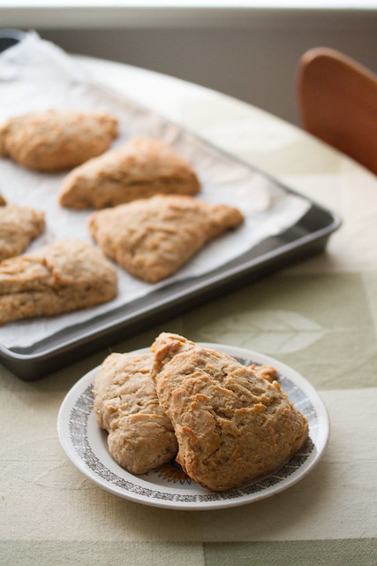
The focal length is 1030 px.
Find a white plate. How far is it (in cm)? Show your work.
Pixel: (171, 476)
Opposite edges: (68, 455), (327, 436)
Size in pixels = sqrt((327 - 68)**2 + (455 - 436)**2) = 260 px
Real size ~ 16.6 cm
Depth = focal length * real size / size in pixels = 1030 * 16.6 / 260 = 65.8 cm
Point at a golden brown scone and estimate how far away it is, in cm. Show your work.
Pixel: (222, 414)
Opposite edges: (154, 345), (275, 467)
Size in pixels = sqrt((275 - 154)**2 + (467 - 345)**2) = 172 px
Real size ~ 10.7 cm
Depth = focal length * real size / size in pixels = 1030 * 10.7 / 172 = 64.1 cm
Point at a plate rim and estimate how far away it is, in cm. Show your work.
Pixel: (214, 503)
Opposite edges: (60, 442), (327, 429)
Size in pixels = sqrt((327 - 60)**2 + (442 - 429)**2) = 267 px
Real size ~ 17.2 cm
Depth = focal length * real size / size in pixels = 1030 * 17.2 / 267 = 66.4 cm
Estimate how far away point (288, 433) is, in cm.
64.7
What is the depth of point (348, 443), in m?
0.71
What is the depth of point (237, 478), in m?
0.63
